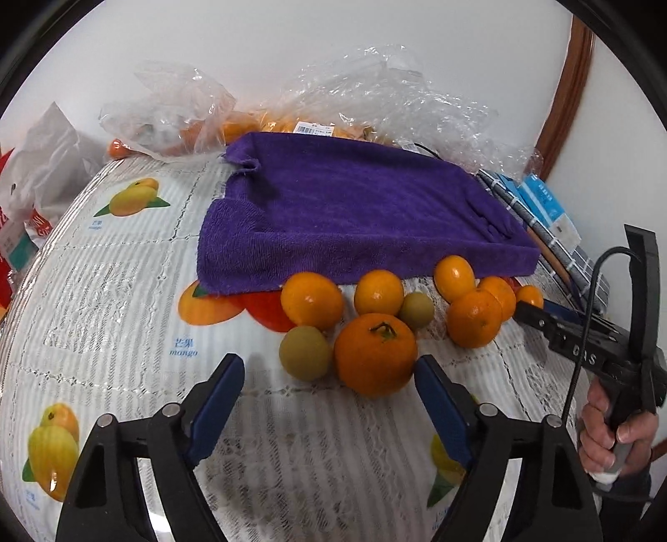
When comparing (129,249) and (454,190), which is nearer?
(129,249)

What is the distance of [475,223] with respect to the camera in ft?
0.905

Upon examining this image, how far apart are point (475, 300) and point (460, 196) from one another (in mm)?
251

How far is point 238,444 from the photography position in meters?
0.100

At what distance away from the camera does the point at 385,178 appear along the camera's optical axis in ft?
1.011

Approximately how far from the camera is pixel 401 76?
338mm

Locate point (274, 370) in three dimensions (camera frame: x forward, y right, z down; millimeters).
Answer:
(129, -29, 43)

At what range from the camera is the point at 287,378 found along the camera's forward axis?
128 millimetres

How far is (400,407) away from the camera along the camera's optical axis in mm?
129

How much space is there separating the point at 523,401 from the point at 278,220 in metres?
0.245

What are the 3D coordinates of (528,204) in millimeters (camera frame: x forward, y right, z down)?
(360, 382, -162)

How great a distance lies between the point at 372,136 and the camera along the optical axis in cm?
35.3

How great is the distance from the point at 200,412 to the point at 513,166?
0.721 metres

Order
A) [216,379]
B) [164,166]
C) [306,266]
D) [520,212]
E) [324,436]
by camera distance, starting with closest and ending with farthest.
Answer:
[216,379], [324,436], [306,266], [164,166], [520,212]

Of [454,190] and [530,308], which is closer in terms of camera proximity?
[530,308]

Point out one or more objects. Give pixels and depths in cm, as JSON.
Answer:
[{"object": "green fruit", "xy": [307, 352], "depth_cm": 11.8}, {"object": "desk", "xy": [125, 292], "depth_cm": 13.4}, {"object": "purple towel", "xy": [353, 208], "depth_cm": 23.7}]

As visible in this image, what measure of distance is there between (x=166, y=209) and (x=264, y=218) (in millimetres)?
123

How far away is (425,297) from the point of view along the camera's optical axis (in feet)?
0.524
